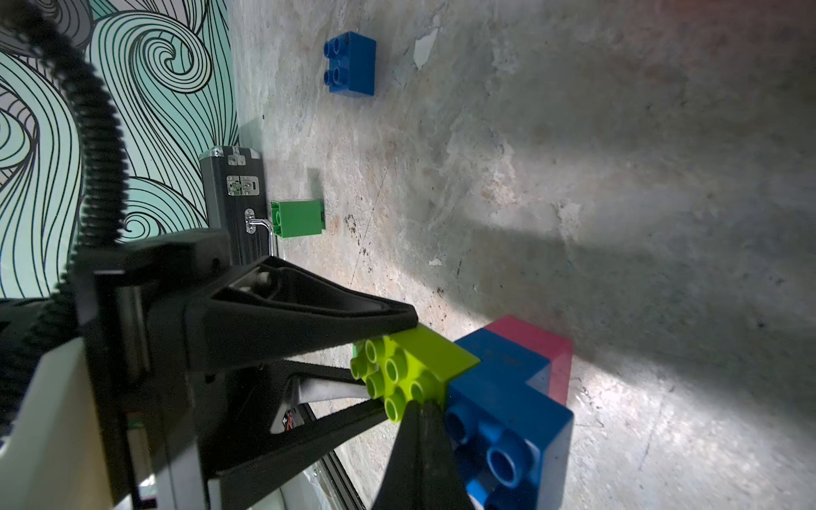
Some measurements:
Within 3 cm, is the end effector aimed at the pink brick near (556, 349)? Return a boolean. False
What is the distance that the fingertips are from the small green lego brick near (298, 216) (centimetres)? Looks like 23.7 cm.
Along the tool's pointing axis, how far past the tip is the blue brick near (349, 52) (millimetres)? About 161 mm along the axis.
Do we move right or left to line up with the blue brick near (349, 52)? I'd say left.
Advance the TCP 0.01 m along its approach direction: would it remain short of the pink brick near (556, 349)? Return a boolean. True
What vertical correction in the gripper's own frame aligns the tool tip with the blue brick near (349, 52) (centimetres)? It's 11.4 cm up in the gripper's frame.
